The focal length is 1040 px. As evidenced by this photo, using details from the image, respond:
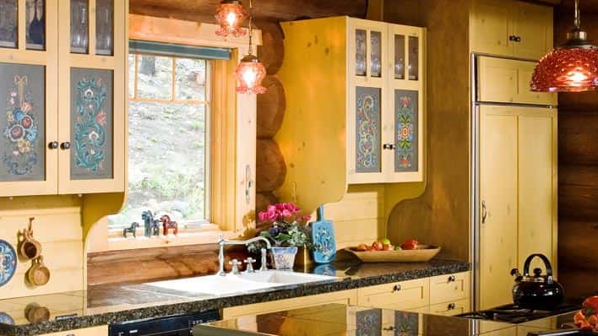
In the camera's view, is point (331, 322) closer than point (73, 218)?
Yes

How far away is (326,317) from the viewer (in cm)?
334

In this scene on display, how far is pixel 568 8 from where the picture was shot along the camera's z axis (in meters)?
6.65

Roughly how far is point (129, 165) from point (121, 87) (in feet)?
2.50

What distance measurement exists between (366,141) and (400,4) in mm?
986

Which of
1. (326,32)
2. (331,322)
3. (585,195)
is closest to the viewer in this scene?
(331,322)

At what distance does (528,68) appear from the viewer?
6352 mm

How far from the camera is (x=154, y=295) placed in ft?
15.2

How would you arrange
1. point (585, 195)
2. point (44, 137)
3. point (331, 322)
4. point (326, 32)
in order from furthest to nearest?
point (585, 195) → point (326, 32) → point (44, 137) → point (331, 322)

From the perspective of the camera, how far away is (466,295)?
5942 mm

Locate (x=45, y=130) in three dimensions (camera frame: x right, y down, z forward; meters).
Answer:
(-1.03, -0.15, 4.30)

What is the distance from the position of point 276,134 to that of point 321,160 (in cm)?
34

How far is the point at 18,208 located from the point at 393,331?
6.82 feet

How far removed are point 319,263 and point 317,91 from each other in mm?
952

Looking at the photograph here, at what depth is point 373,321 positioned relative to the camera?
3.24 metres

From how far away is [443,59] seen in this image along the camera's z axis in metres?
6.08

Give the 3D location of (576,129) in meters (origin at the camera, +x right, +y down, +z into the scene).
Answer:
(1.82, -0.25, 6.75)

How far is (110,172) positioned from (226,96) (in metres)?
1.16

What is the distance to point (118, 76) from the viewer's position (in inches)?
179

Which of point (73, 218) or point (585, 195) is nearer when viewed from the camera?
point (73, 218)

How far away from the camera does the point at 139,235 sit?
521 centimetres

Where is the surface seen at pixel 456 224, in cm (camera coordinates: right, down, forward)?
(92, 33, 604)
